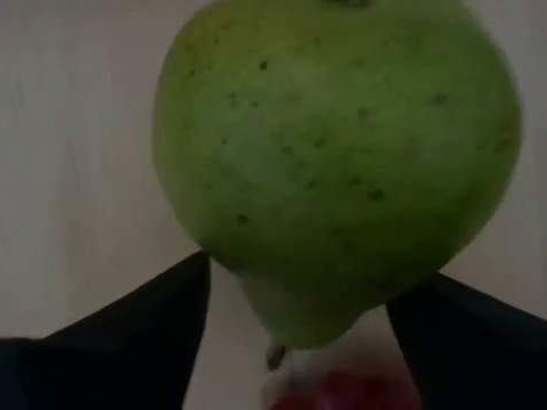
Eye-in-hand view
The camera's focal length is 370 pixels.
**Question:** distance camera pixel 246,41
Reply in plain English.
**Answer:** Looks like 61 millimetres.

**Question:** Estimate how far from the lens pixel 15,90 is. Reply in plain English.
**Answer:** It's about 128 millimetres away.

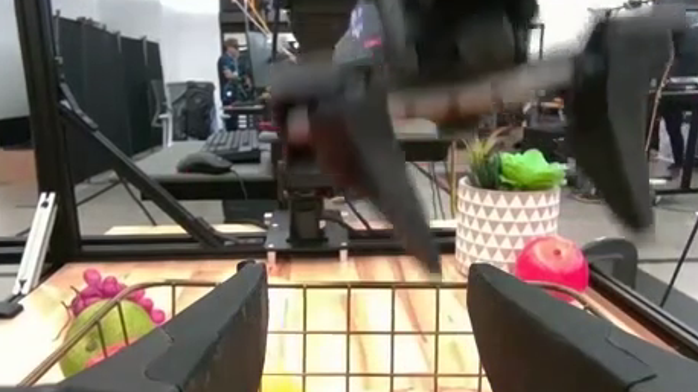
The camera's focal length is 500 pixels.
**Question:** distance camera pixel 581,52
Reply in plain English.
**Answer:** Looks like 216 millimetres.

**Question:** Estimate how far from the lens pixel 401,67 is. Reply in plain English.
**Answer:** It's about 219 millimetres away.

